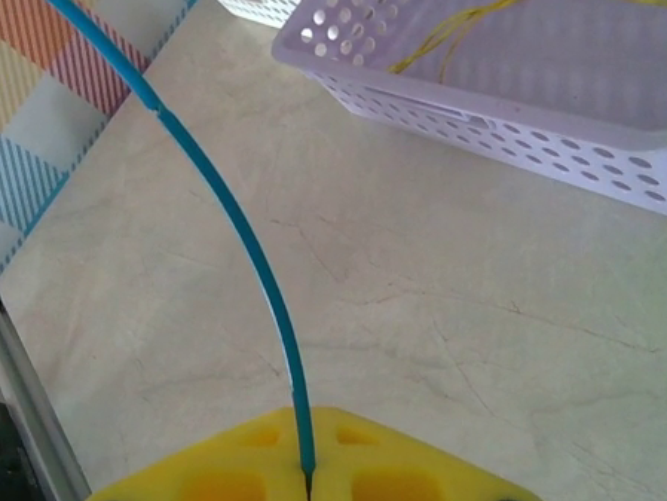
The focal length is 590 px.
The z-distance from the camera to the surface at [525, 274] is 298 mm.
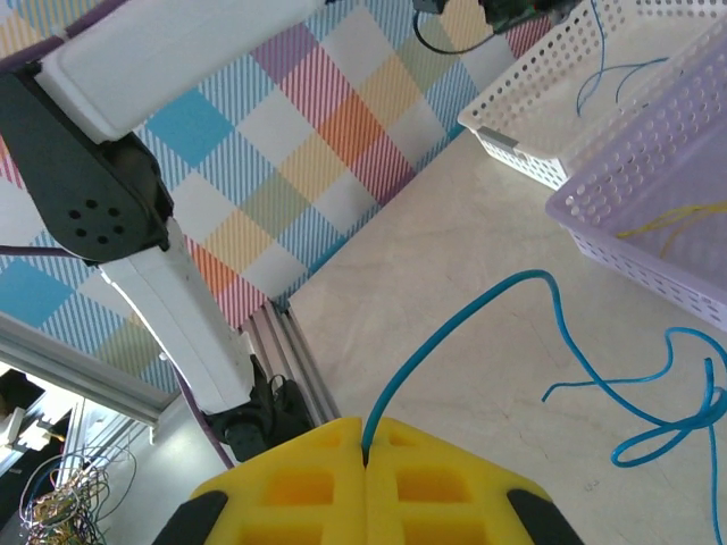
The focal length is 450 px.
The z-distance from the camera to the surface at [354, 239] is 755 mm.
